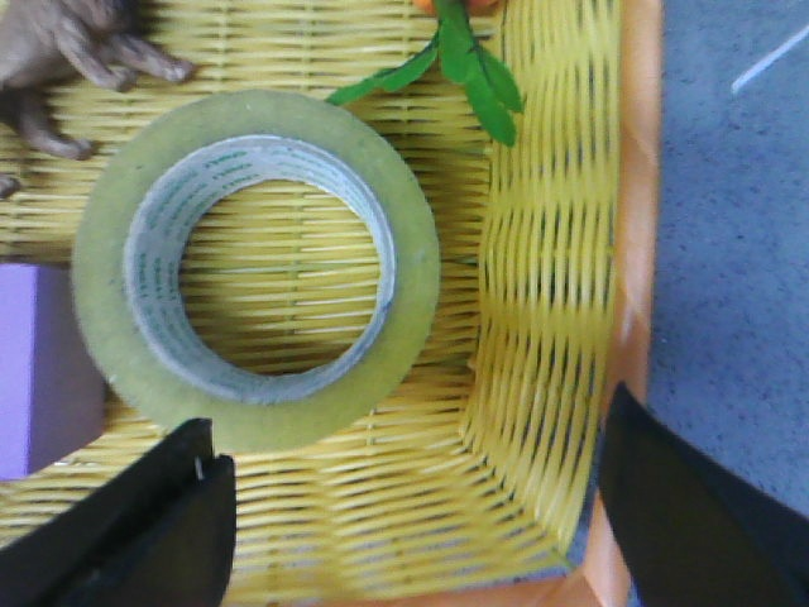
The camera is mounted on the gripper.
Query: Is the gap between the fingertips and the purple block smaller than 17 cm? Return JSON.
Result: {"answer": true}
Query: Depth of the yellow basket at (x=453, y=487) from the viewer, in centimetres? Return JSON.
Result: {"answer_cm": 22.6}
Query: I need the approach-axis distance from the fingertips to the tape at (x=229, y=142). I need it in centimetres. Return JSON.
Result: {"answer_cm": 10.0}
